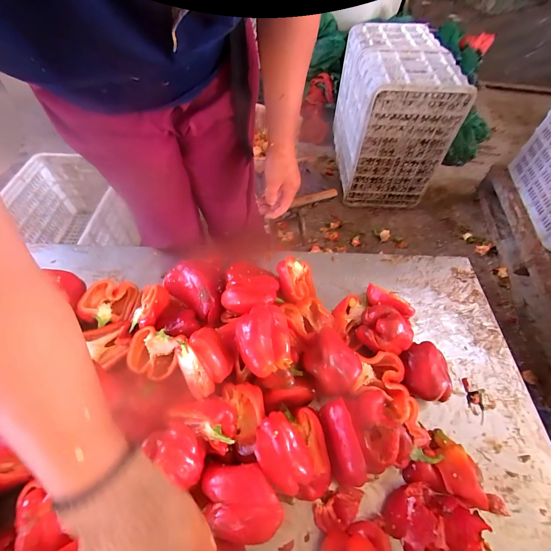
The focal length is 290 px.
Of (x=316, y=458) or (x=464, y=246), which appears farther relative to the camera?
(x=464, y=246)

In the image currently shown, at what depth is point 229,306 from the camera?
561 millimetres

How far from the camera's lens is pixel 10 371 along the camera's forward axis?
0.22 metres

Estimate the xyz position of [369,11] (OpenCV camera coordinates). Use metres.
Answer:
(0.638, -1.788, 1.988)

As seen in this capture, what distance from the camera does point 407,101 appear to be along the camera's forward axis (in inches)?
40.97

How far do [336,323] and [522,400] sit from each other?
1.182 ft

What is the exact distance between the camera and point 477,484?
44.2 cm

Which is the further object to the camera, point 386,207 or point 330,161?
point 330,161

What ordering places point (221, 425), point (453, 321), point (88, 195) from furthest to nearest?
1. point (88, 195)
2. point (453, 321)
3. point (221, 425)

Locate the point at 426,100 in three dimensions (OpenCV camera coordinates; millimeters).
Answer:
(537, -624, 1046)

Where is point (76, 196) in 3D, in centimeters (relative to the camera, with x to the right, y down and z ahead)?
(-84.5, -33.7, 125.0)

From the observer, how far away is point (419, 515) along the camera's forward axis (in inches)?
15.88

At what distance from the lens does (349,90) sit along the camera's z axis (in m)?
1.40

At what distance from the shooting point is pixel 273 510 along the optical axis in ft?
1.24

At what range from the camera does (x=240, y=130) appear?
0.53 meters

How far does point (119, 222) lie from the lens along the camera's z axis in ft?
3.60

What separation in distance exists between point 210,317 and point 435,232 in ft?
4.53

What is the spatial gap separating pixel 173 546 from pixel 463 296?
0.71 meters

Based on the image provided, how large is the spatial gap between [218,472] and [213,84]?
0.57 meters

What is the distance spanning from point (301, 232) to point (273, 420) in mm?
901

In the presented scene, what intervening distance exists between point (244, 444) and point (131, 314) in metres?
0.34

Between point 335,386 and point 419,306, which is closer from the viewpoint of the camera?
point 335,386

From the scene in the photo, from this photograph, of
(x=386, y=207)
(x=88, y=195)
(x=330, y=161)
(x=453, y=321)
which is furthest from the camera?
(x=330, y=161)
